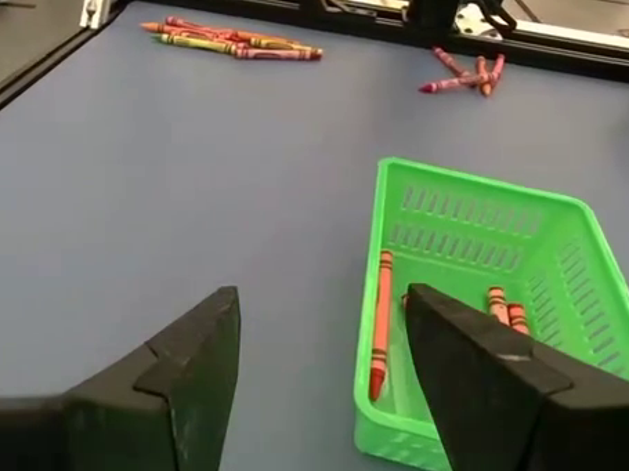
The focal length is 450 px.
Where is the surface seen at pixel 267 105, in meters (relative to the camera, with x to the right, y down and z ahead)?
(-0.041, -0.113, 0.389)

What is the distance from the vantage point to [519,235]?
0.260 metres

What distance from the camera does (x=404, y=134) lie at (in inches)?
15.29

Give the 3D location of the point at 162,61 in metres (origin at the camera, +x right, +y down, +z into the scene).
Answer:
(-0.146, -0.168, 0.422)

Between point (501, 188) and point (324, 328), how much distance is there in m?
0.120

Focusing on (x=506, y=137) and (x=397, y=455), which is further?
(x=506, y=137)

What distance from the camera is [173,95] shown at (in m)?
0.377

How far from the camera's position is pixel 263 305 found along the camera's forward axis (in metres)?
0.234

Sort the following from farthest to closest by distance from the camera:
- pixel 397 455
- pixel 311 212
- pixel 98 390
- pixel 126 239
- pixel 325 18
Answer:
pixel 325 18 → pixel 311 212 → pixel 126 239 → pixel 397 455 → pixel 98 390

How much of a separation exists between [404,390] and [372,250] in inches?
2.70

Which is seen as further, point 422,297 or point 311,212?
point 311,212

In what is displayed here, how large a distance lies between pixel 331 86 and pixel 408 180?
0.721 ft

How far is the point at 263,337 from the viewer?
0.722 ft

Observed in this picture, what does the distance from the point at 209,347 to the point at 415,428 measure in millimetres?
89

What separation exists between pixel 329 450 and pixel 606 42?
0.652 meters

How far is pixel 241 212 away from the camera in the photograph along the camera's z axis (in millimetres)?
285

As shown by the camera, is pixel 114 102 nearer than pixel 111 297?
No

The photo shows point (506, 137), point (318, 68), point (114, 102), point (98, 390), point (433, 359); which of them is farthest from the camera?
point (318, 68)

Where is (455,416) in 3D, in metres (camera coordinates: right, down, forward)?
(0.026, 0.033, 0.085)

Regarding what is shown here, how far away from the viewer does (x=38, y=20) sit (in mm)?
2201

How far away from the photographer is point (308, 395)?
203mm

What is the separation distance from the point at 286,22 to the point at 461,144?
0.910 feet

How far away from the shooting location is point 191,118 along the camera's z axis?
0.355 meters
